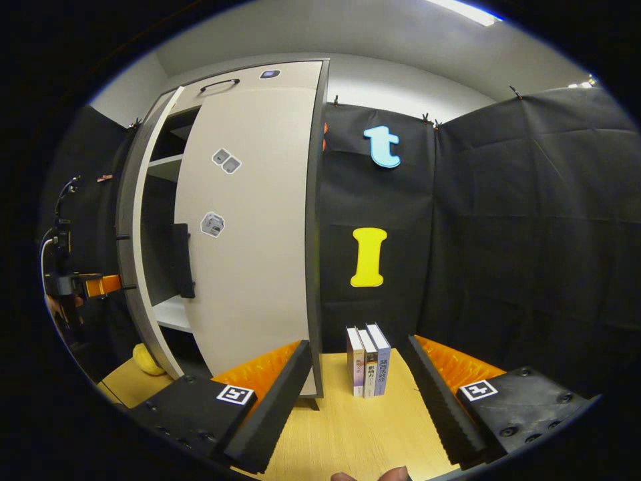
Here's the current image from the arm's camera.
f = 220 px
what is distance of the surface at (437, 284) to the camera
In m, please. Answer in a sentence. The camera is separated from the surface at (437, 284) by 0.985 metres.
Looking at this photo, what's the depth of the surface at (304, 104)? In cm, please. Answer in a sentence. In camera coordinates, the surface at (304, 104) has a depth of 35.4 centimetres.
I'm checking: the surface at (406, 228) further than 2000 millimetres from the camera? no
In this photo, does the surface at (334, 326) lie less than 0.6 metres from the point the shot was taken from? no
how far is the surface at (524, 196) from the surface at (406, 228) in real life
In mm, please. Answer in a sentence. The estimated distance from the surface at (524, 196) to the surface at (406, 228) is 624 millimetres.
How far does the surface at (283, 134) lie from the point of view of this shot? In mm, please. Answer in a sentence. The surface at (283, 134) lies at roughly 353 millimetres from the camera.
